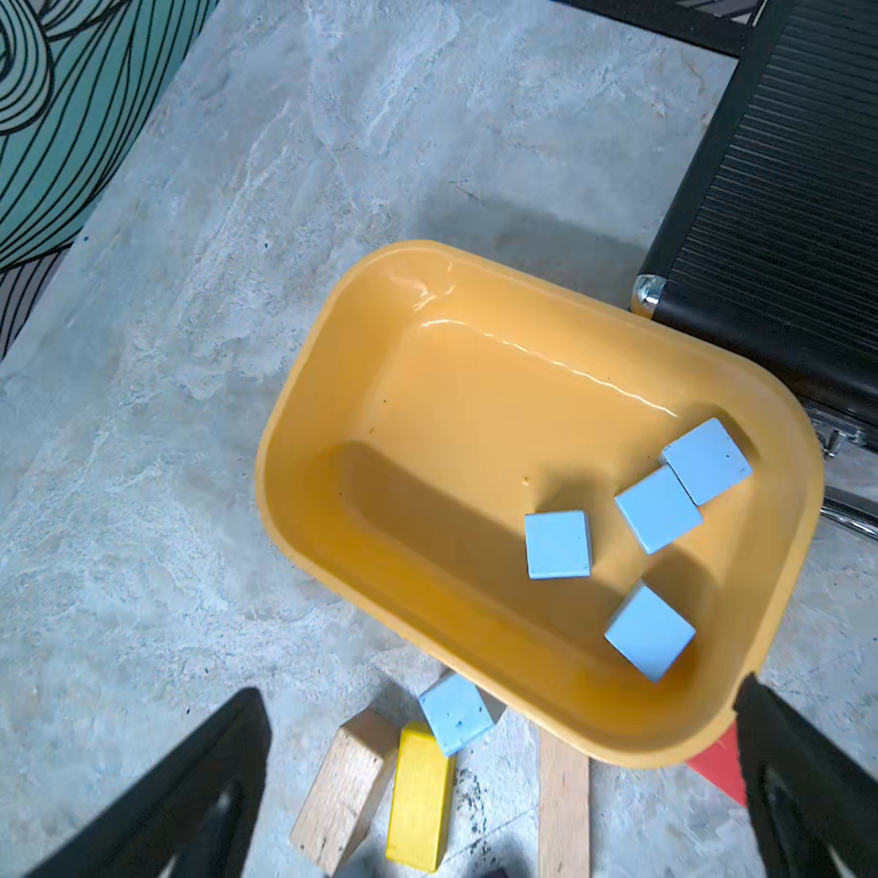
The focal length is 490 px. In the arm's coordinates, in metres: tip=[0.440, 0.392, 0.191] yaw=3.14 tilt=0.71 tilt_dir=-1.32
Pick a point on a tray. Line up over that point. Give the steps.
Tray: pixel (302, 456)
Going straight down, the gripper lands at: (563, 613)
Offset right in the picture ≈ -0.140 m
Offset up in the picture ≈ 0.077 m
Picture right, in the arm's axes = (cos(yaw), sin(yaw)) = (cos(3.14), sin(3.14)) = (-1.000, 0.002)
Picture up, in the arm's axes = (-sin(yaw), cos(yaw)) = (-0.002, -1.000)
Move = offset right × picture right + offset up × picture up = -0.140 × (-1.000, 0.002) + 0.077 × (-0.002, -1.000) = (0.140, -0.077) m
New position = tip + move = (0.440, 0.392) + (0.140, -0.077) = (0.580, 0.315) m
Length of the move = √(0.140² + (-0.077)²) = 0.160 m
Lined up already (within 0.02 m)? 0.160 ≥ 0.02, so no
